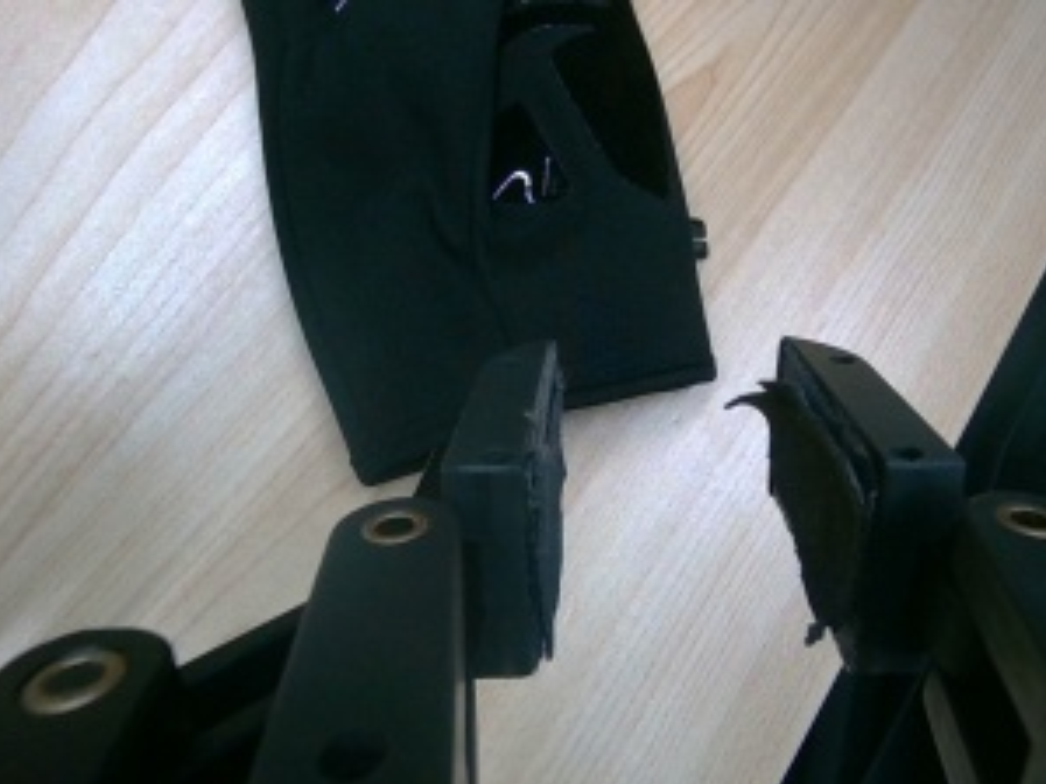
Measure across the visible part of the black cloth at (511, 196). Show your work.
Real span ≈ 9.9 cm
Endpoints: (280, 248), (673, 161)
Span in pixels = sqrt((673 - 280)^2 + (248 - 161)^2) = 403 px
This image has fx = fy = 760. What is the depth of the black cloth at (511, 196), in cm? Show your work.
Distance = focal length * real span / span in pixels = 760 * 9.9 / 403 = 18.7 cm
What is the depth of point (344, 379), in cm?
17.3
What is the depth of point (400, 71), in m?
0.18
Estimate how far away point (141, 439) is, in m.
0.17
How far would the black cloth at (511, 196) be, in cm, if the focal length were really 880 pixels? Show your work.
Distance = focal length * real span / span in pixels = 880 * 9.9 / 403 = 21.6 cm
